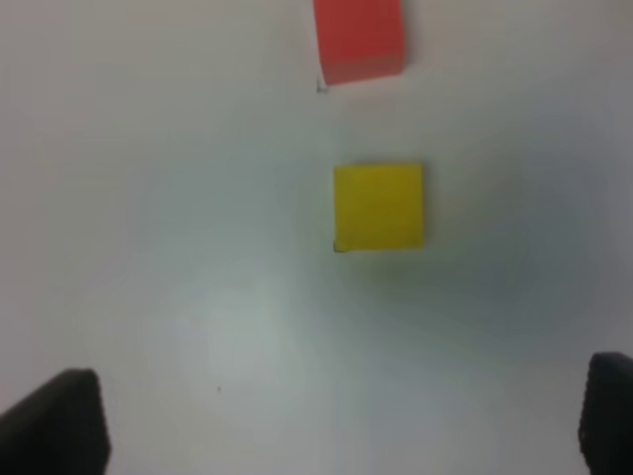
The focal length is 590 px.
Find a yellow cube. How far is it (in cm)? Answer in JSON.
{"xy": [380, 207], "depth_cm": 27.3}
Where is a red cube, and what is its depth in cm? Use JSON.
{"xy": [359, 41], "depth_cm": 27.6}
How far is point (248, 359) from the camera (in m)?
0.315
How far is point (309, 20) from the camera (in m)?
0.318
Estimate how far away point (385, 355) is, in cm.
30.9
